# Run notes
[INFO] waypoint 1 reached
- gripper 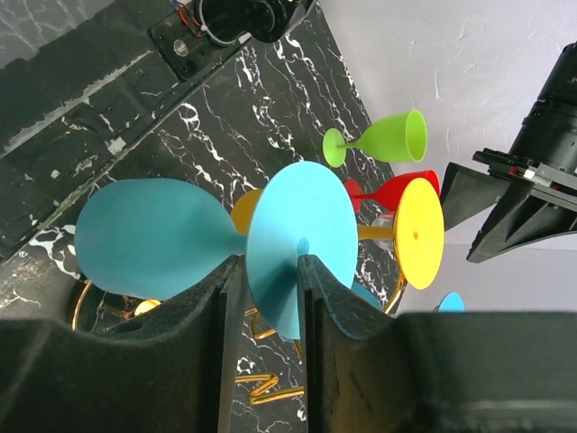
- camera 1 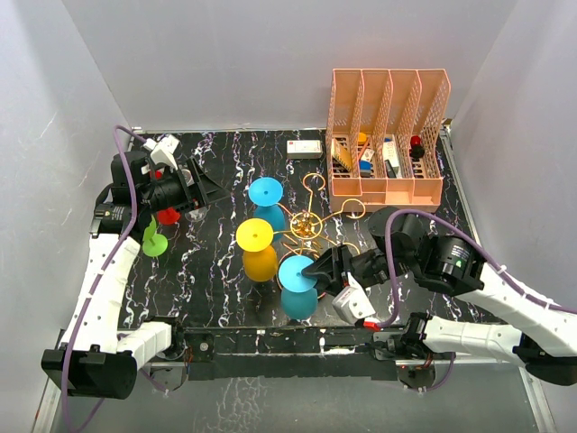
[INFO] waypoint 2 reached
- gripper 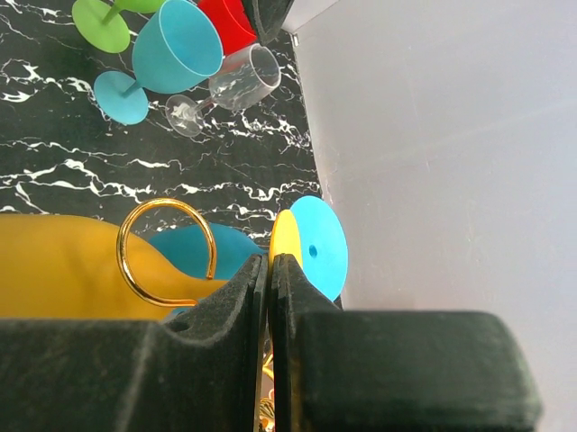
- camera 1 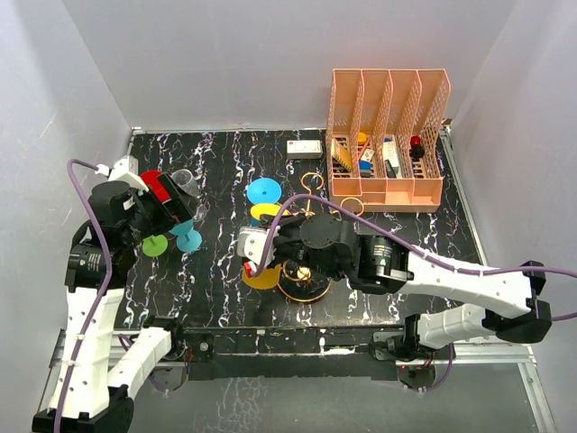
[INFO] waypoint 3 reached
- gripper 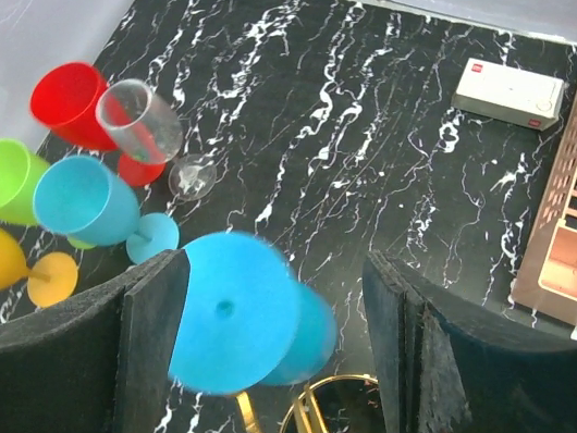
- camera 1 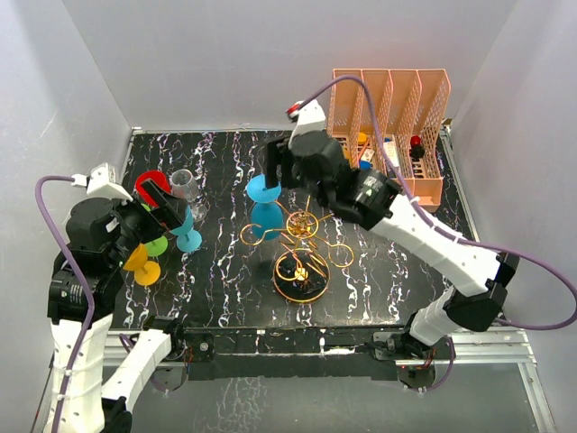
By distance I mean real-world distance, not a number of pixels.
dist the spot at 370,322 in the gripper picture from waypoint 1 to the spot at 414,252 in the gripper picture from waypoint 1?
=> 17.3 cm
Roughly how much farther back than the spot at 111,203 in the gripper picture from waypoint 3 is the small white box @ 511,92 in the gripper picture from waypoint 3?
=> 9.1 cm
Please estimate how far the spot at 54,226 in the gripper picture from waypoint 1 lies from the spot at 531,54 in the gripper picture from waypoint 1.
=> 73.2 cm
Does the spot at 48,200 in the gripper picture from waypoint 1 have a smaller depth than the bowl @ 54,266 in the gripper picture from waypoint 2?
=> no
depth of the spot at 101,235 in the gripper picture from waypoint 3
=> 42.6 cm
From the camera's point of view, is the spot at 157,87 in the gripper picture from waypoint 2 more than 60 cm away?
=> no
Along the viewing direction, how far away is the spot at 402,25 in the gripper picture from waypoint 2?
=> 71.3 cm
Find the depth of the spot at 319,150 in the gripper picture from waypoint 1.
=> 65.1 cm
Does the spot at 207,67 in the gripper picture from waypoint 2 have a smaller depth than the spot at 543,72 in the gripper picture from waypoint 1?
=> yes
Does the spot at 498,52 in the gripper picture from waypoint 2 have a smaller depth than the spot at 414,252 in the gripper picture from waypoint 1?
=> no
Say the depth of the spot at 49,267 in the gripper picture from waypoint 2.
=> 16.2 cm
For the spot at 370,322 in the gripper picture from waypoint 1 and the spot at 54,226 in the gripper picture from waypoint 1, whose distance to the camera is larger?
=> the spot at 54,226 in the gripper picture from waypoint 1
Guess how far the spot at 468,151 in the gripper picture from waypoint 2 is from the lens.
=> 65.5 cm
